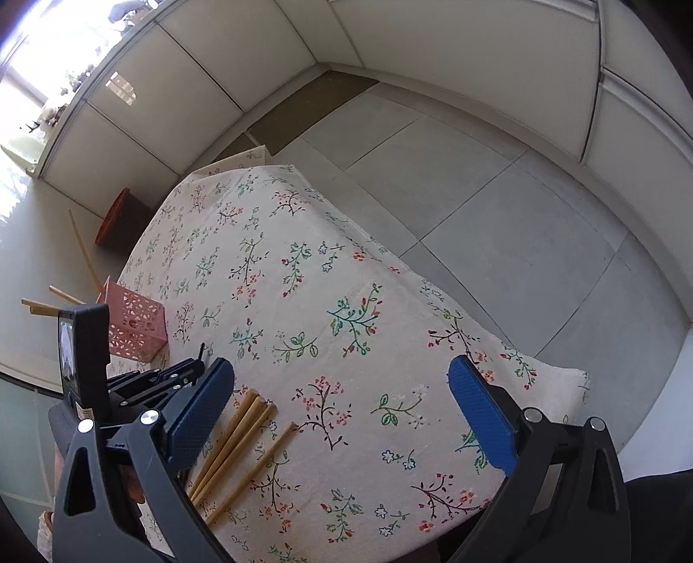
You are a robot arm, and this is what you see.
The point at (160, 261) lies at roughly 37.8 centimetres from the camera.
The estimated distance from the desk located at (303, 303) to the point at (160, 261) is 32.2 centimetres.
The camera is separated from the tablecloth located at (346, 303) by 20.7 centimetres.
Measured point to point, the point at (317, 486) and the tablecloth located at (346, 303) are 14.9 centimetres apart.
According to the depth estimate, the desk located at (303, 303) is 22.4 centimetres from the camera.
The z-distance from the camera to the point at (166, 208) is 42.5 centimetres.
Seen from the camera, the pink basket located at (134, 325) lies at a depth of 26.1 centimetres.
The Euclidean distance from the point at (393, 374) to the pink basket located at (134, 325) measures 31.1 centimetres.
